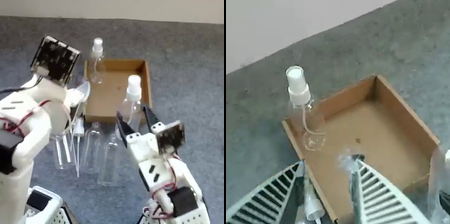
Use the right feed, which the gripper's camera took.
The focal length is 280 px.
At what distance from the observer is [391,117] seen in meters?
0.403

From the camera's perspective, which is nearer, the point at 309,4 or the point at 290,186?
the point at 290,186

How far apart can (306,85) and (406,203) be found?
0.215 m

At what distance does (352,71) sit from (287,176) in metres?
0.358

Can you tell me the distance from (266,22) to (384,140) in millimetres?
274

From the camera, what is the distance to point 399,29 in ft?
1.655

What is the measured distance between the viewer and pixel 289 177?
121 millimetres

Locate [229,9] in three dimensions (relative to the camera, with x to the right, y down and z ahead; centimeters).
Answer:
(-16.6, -15.6, 42.1)

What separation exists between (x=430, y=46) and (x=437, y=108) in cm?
12.1

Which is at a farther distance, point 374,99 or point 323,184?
point 374,99

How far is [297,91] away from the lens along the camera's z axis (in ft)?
0.959

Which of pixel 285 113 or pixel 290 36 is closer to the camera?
pixel 285 113

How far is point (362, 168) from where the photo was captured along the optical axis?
0.122 metres

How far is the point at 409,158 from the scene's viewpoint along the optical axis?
0.366 metres

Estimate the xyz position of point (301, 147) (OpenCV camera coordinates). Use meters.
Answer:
(-0.052, 0.050, 0.390)

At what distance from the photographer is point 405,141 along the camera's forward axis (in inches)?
14.95

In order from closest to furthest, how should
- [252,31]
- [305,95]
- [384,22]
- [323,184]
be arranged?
1. [305,95]
2. [323,184]
3. [252,31]
4. [384,22]

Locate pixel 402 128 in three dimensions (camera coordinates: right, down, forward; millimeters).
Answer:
(88, 23, 391)

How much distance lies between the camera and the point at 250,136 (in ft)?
1.357

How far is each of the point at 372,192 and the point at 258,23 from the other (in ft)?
1.380

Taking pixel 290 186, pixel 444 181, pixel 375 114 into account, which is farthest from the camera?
pixel 375 114

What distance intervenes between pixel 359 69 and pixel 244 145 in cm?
21.9

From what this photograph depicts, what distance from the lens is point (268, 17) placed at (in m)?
0.461
